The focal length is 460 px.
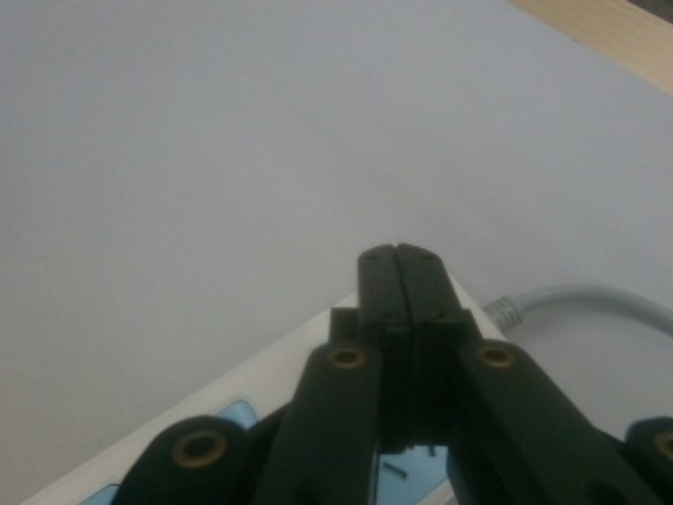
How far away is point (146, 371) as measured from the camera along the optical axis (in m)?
0.18

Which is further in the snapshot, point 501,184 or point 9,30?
point 9,30

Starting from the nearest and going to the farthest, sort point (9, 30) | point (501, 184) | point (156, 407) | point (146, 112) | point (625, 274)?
point (156, 407) < point (625, 274) < point (501, 184) < point (146, 112) < point (9, 30)

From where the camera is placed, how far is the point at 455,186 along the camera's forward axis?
0.22 m

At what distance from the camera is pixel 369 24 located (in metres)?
0.28

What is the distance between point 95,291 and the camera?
199mm

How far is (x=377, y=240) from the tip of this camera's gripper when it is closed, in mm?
99

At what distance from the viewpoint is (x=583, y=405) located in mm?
175

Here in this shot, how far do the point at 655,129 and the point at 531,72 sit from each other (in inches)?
2.92

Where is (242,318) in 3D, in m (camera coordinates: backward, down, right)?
(-0.193, 0.028, -0.039)

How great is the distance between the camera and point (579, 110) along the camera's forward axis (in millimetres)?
248

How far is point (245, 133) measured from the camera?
24.0 centimetres

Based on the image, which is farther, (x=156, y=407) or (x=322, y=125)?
(x=322, y=125)

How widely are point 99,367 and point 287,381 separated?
8.4cm

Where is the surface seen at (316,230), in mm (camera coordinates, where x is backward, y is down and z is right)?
(-213, -10, -9)

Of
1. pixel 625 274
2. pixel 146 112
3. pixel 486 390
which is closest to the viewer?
pixel 486 390

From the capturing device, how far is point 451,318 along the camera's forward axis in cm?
8.2

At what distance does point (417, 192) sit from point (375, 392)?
168 millimetres

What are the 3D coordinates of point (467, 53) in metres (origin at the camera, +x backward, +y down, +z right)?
(-0.269, -0.119, 0.079)

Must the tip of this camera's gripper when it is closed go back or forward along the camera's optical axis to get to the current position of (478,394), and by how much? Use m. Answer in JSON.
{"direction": "back", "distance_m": 0.048}

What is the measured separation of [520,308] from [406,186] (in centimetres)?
8.2

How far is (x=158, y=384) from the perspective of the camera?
0.18 m

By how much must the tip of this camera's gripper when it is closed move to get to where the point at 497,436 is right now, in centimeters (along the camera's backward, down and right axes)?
(5.4, 1.7, 0.7)

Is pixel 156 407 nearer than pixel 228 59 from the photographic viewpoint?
Yes

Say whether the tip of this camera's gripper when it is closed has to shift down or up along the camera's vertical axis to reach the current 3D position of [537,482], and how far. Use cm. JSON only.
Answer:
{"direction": "down", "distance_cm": 1.8}

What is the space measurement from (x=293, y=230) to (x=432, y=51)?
0.477ft

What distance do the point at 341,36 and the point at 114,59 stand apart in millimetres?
132
